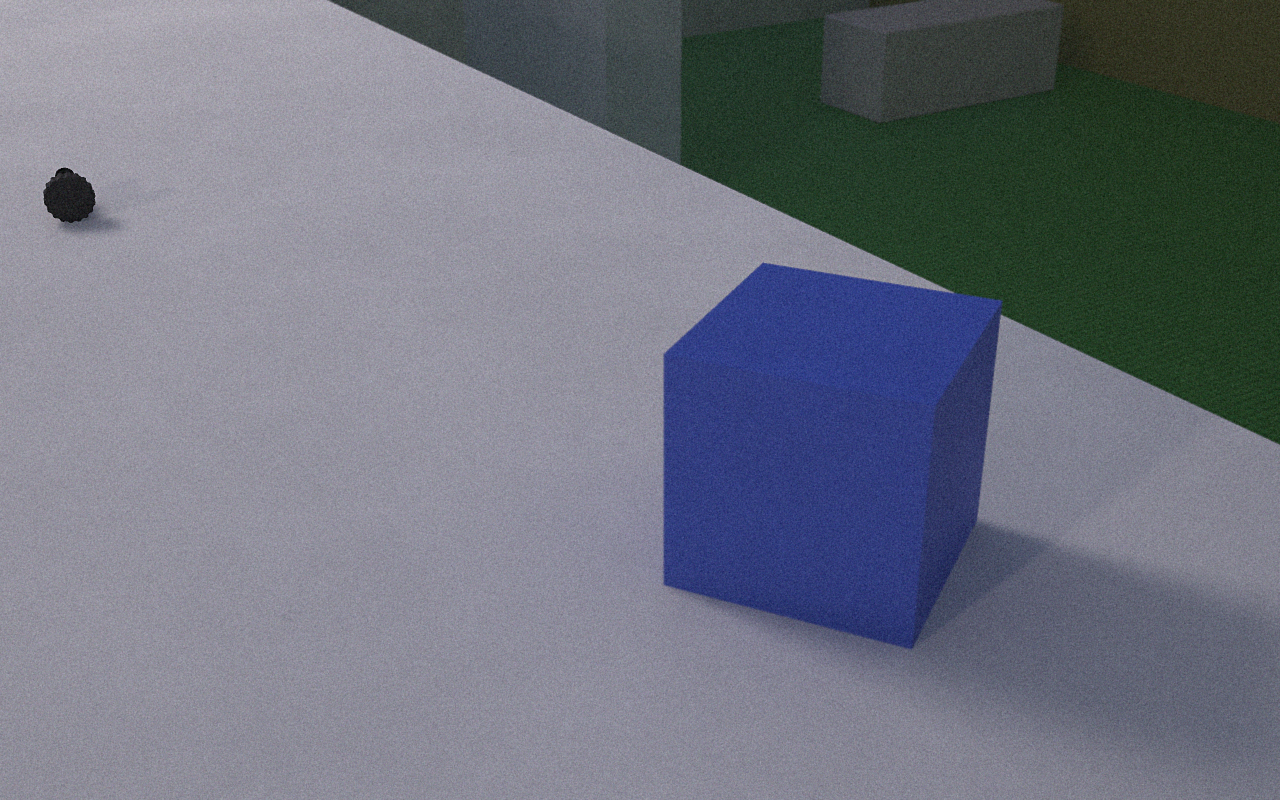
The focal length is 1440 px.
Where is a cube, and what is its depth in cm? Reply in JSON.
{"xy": [827, 448], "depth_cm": 22.9}
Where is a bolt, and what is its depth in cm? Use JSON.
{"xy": [69, 196], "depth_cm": 42.5}
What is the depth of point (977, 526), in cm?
27.2
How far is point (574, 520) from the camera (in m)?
0.28
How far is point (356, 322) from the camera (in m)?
0.36
